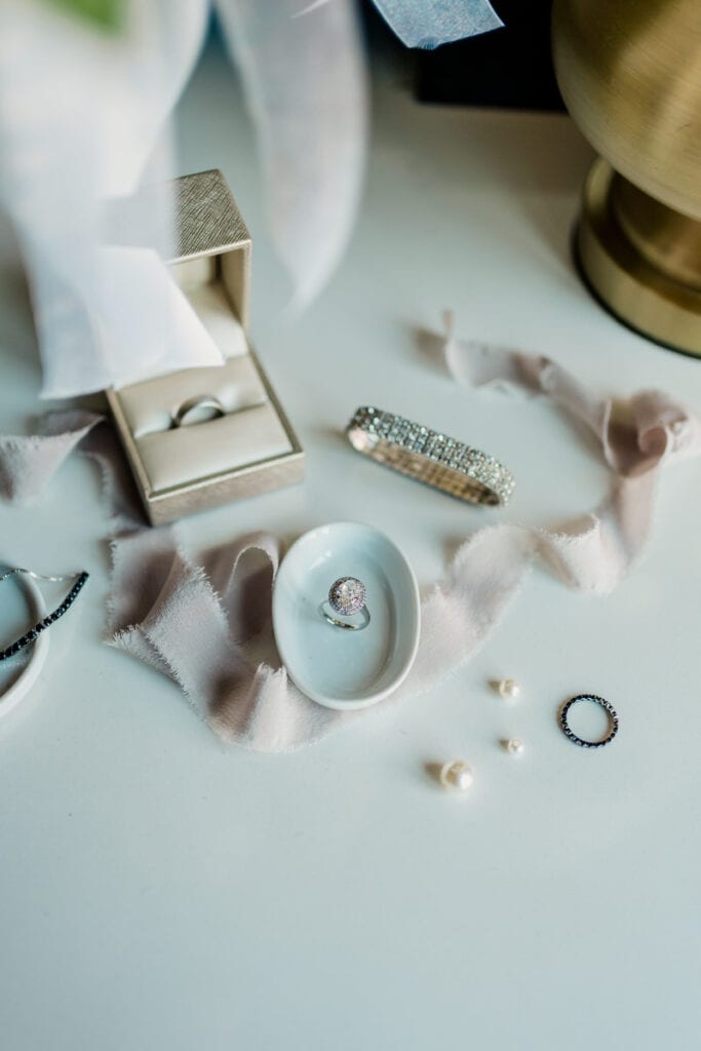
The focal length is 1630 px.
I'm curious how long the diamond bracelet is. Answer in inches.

It measures roughly 2.4 inches.

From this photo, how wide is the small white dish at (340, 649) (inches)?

About 1.9 inches across.

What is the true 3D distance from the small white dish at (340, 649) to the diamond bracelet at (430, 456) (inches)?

Roughly 3.1 inches.

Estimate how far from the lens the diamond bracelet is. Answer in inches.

It's 22.4 inches away.

